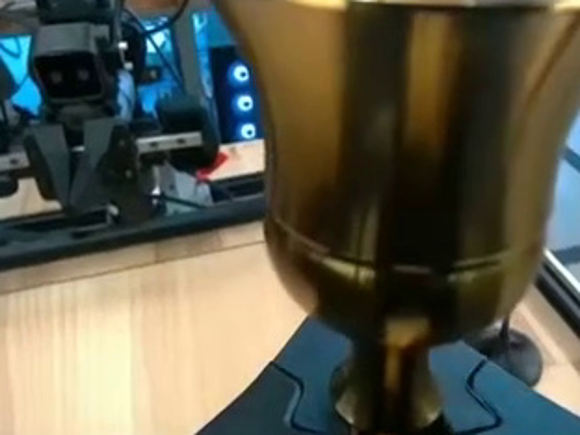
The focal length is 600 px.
Q: Which is more close to camera, point (251, 365) or point (103, 194)?
1. point (251, 365)
2. point (103, 194)
A: 1
Q: How far are point (235, 259) and point (157, 434) from each other?
1. 3.1 inches
2. 1.8 inches
3. 5.3 inches
A: 3
Q: Is point (216, 192) farther from the camera than point (235, 259)?
1. Yes
2. No
A: 1
Q: Can you tell me which is farther away, point (45, 209) or point (157, 434)?
1. point (157, 434)
2. point (45, 209)
A: 2
Q: Quick check: how far is point (45, 209) from point (251, 365)?
1. 10.2 inches
2. 62.8 inches
3. 34.3 inches
4. 18.7 inches
A: 4
